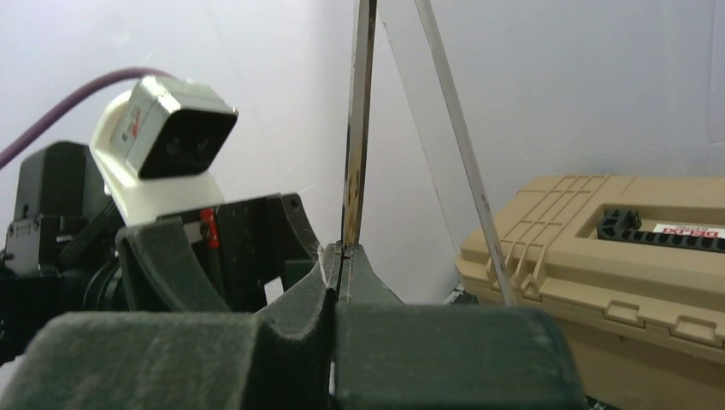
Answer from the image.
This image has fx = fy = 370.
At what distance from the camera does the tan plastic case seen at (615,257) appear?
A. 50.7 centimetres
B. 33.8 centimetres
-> B
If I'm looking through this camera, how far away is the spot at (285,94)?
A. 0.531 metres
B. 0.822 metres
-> A
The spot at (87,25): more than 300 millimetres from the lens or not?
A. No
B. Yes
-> B
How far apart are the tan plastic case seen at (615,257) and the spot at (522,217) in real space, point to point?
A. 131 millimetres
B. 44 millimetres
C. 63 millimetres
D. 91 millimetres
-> A
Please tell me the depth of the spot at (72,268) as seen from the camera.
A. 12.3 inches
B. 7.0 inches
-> B
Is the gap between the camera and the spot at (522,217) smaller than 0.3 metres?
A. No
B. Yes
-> A
